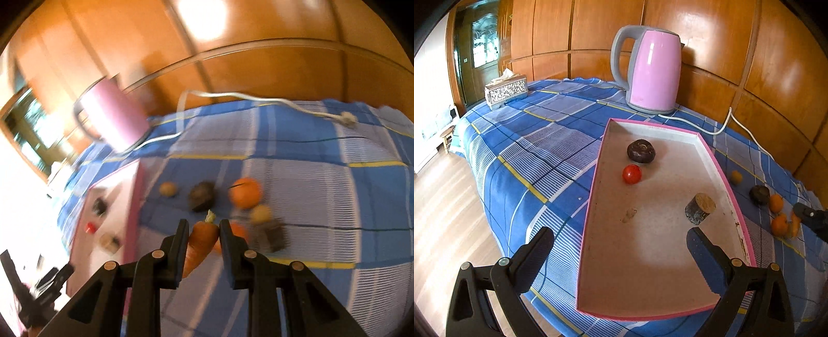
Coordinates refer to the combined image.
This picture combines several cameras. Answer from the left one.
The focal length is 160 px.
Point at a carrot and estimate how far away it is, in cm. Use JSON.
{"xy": [200, 242], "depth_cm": 10.5}
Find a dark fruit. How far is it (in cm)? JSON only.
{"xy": [202, 196], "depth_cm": 21.2}
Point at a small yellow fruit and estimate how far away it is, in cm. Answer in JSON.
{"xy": [168, 189], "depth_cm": 25.4}
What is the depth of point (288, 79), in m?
0.299
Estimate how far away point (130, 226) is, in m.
0.228
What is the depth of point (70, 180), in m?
0.613
